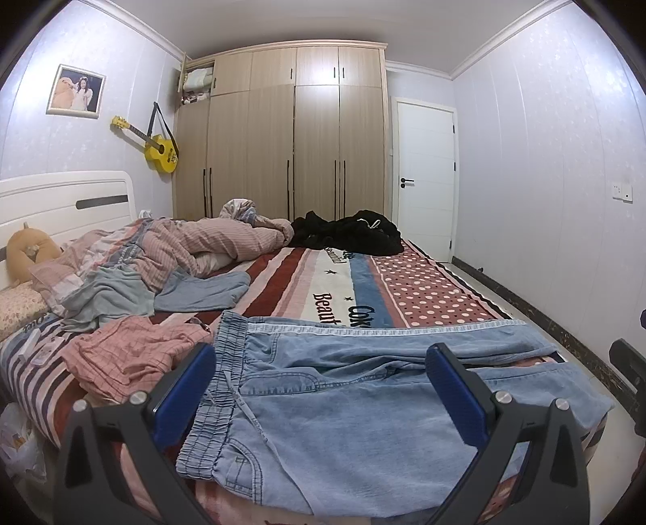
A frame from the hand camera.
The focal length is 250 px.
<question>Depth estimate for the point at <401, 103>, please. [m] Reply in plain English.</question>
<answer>The range from the camera to the point at <401, 103> is 2.359 m.</answer>
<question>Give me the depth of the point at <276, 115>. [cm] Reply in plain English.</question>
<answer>Looking through the camera, the point at <276, 115> is about 195.3 cm away.</answer>
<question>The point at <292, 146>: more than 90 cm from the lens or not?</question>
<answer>Yep</answer>
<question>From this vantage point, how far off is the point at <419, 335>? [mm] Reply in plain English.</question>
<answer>The point at <419, 335> has a depth from the camera of 470 mm.</answer>
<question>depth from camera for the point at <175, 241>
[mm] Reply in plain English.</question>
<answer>The point at <175, 241> is at a depth of 799 mm.</answer>
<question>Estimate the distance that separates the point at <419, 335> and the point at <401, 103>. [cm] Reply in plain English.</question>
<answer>The point at <419, 335> and the point at <401, 103> are 296.3 cm apart.</answer>
